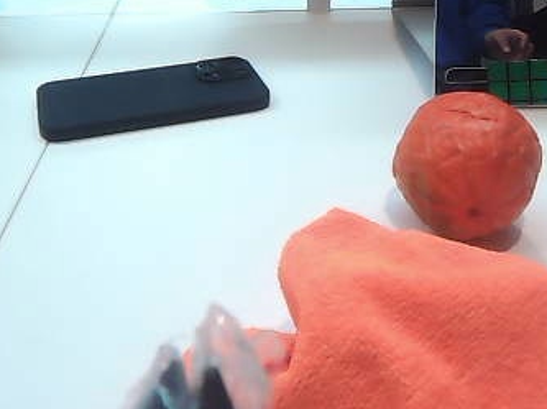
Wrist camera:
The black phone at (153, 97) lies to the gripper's left.
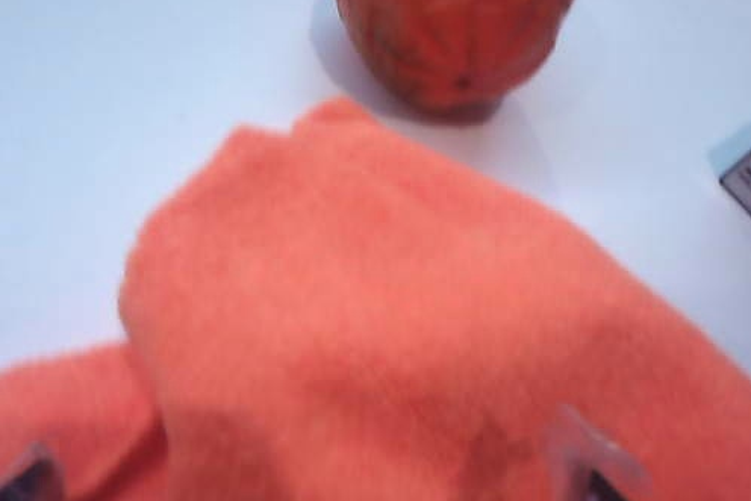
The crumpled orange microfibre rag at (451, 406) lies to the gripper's right.
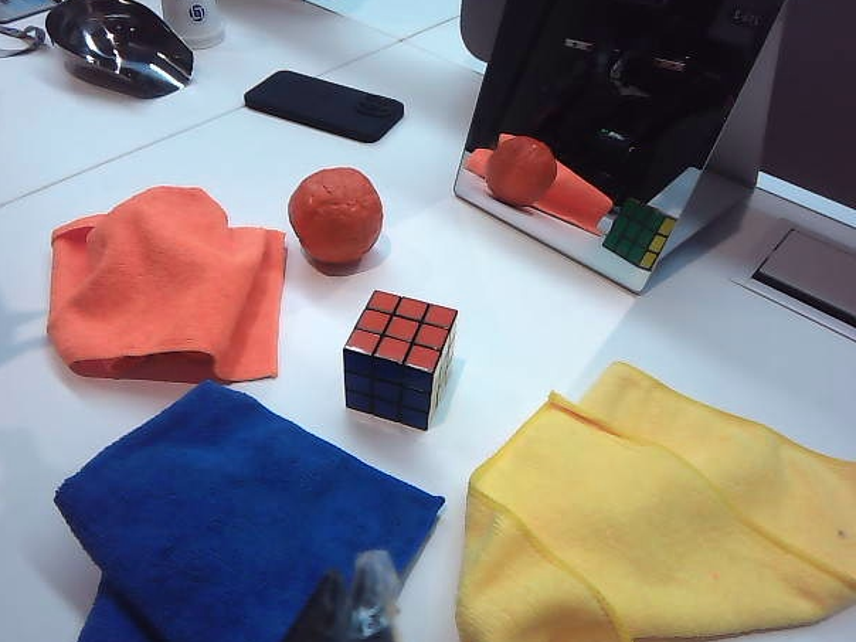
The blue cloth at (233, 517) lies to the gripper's left.
